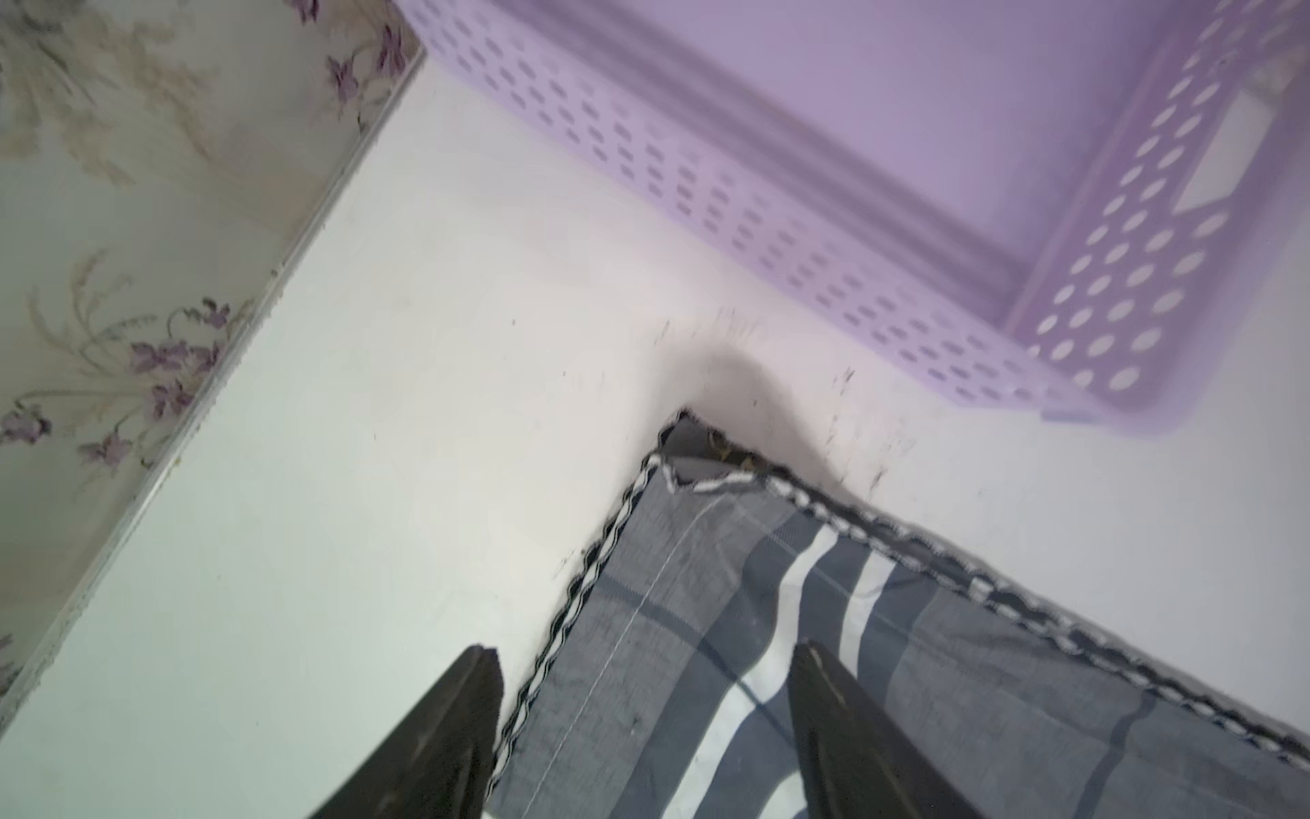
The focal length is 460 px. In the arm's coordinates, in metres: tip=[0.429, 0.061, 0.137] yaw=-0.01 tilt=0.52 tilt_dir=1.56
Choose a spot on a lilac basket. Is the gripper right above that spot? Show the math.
Lilac basket: at (1016, 183)
Going straight down, the gripper lands at: (650, 530)
Offset right in the image ≈ 0.178 m
Offset up in the image ≈ 0.157 m
Image right, in the arm's axes = (cos(yaw), sin(yaw)) = (cos(-0.01), sin(-0.01)) = (1.000, -0.010)
Image up, in the arm's axes = (-sin(yaw), cos(yaw)) = (0.010, 1.000)
Move = offset right · image right + offset up · image up = 0.178 · (1.000, -0.010) + 0.157 · (0.010, 1.000) = (0.180, 0.155) m
New position = tip + move = (0.429, 0.061) + (0.180, 0.155) = (0.609, 0.216) m
Distance to move = √(0.180² + 0.155²) = 0.238 m
Lined up (within 0.02 m)? 0.238 ≥ 0.02, so no
